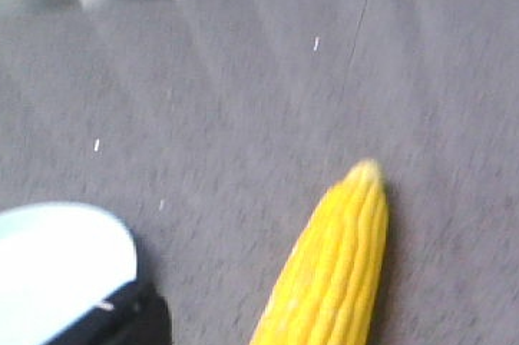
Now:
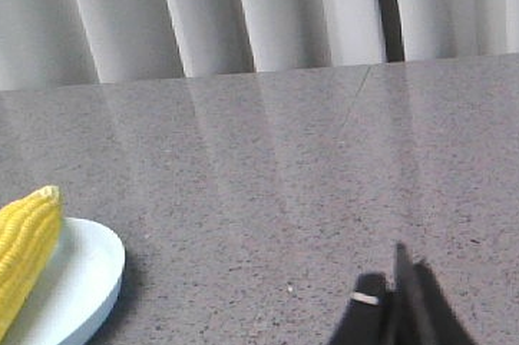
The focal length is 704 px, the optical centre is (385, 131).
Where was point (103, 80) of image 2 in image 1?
[87, 3]
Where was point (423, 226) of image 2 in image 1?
[452, 182]
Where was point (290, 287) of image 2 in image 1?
hidden
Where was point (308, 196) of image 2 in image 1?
[326, 149]
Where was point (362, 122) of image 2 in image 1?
[372, 50]
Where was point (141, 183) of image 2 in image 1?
[146, 137]
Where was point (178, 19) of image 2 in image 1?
out of view
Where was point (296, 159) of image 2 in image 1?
[307, 101]
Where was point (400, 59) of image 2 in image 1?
out of view
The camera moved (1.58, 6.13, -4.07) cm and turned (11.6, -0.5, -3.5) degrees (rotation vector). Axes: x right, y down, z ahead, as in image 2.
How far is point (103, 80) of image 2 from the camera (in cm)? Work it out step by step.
Same point in image 1: (87, 3)
Lens distortion: small
Without the rotation = (87, 3) rotated by (-11.6, 0.5, 3.5) degrees = (103, 130)
Shift in y = 130 - 80 = 50 px
Pixels from centre = 130 - 131 = -1 px
Depth = (focal length * move down - pixels from centre * move ahead) / shift = (704 * 6.13 - (-1) * (-4.07)) / 50 = (4315.52 - 4.07) / 50 = 4311.45 / 50 = 86.2 cm
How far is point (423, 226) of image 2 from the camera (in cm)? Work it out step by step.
Same point in image 1: (452, 182)
Lens distortion: small
Without the rotation = (452, 182) rotated by (-11.6, 0.5, 3.5) degrees = (453, 334)
Shift in y = 334 - 226 = 108 px
Pixels from centre = 334 - 131 = 203 px
Depth = (focal length * move down - pixels from centre * move ahead) / shift = (704 * 6.13 - 203 * (-4.07)) / 108 = (4315.52 - (-826.21)) / 108 = 5141.73 / 108 = 47.6 cm
